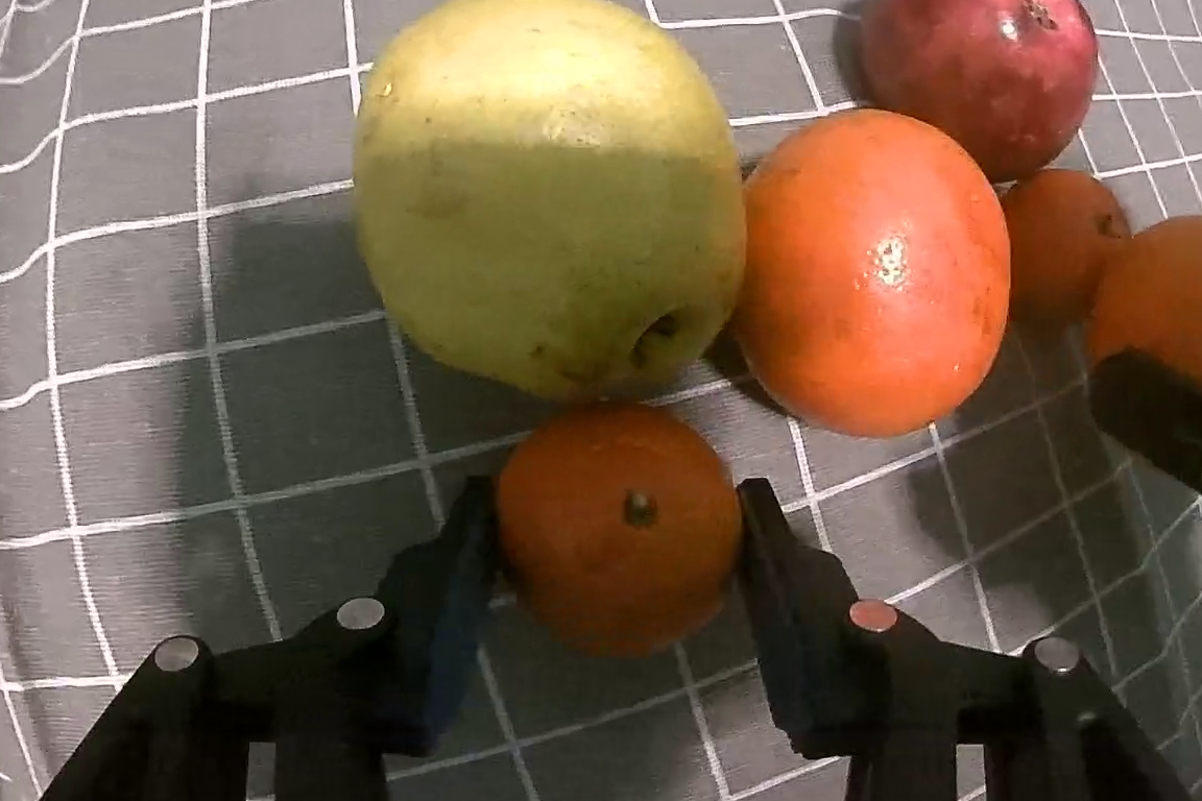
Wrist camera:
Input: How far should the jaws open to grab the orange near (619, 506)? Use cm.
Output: I'd put it at 3.9 centimeters.
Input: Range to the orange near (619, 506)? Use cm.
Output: Somewhere near 9.1 centimeters.
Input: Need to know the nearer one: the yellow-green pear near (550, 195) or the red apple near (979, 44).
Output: The yellow-green pear is nearer the lens.
